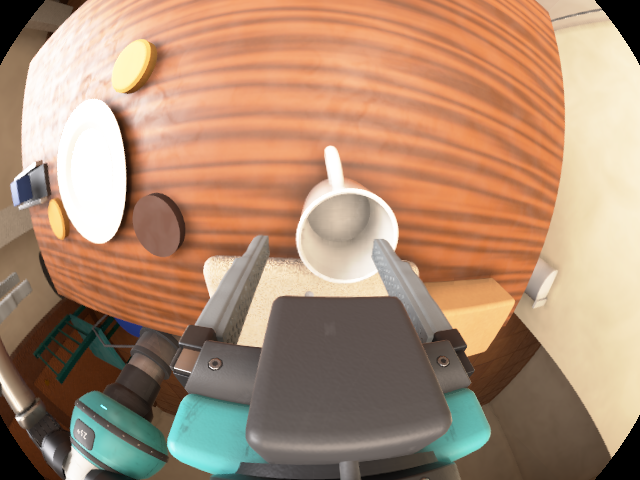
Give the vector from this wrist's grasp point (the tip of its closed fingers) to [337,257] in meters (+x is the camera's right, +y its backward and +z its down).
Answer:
(0.018, -0.075, 0.014)

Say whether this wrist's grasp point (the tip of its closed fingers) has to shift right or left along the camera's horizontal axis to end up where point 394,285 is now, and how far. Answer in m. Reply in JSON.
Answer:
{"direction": "right", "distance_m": 0.041}

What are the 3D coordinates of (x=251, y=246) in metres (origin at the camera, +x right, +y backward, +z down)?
(-0.047, -0.145, 0.004)

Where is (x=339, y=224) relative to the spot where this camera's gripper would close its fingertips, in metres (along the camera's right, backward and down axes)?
(0.023, -0.102, -0.024)

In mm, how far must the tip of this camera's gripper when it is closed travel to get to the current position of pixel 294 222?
115

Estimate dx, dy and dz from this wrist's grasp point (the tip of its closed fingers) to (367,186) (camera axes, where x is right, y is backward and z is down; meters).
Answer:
(0.057, -0.090, -0.070)

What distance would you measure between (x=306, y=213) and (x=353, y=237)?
117 millimetres

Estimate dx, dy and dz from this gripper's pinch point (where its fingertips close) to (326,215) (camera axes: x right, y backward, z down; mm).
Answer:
(7, -97, -35)

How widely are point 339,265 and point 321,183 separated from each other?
9.1cm

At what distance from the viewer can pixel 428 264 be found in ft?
1.003

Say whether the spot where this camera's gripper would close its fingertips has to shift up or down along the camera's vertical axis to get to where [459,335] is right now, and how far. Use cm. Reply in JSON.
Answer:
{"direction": "down", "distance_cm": 3.4}

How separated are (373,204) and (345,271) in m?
0.081

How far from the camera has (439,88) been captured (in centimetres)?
20.4

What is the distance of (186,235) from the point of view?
0.278 m

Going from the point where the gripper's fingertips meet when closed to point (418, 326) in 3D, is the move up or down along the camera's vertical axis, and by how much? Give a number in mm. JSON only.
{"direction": "down", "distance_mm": 33}

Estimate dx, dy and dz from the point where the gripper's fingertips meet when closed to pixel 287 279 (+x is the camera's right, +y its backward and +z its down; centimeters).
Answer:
(-4.1, -9.4, 4.3)

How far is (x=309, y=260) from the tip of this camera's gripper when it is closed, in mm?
37

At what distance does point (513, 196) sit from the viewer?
0.261m

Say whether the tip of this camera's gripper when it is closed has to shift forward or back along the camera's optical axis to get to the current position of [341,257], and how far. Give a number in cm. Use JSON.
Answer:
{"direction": "forward", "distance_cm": 7.5}

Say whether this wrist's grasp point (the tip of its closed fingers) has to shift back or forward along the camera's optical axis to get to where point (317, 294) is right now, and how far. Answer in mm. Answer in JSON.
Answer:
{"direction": "forward", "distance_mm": 103}
